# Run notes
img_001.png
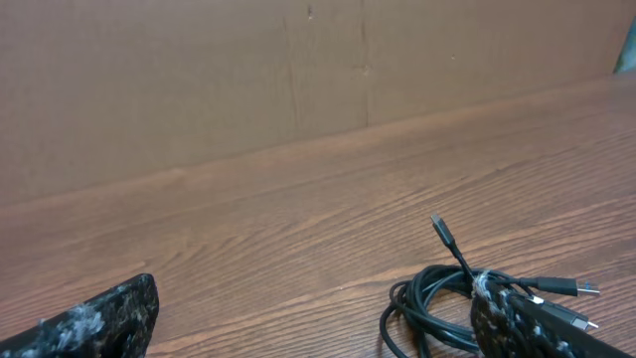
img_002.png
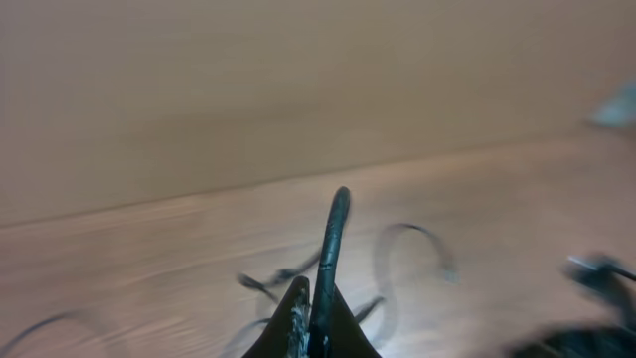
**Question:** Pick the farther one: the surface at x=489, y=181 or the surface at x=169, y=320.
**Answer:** The surface at x=489, y=181.

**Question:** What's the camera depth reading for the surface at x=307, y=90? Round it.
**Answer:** 57 centimetres.

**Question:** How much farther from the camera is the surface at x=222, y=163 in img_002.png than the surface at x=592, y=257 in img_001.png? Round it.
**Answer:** 35 centimetres.

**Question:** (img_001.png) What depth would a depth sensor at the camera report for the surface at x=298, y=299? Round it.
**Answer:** 30 centimetres.

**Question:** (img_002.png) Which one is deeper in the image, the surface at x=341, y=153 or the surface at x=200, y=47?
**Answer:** The surface at x=341, y=153.

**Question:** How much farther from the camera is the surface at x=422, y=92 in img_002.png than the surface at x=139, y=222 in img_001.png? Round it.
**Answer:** 18 centimetres.

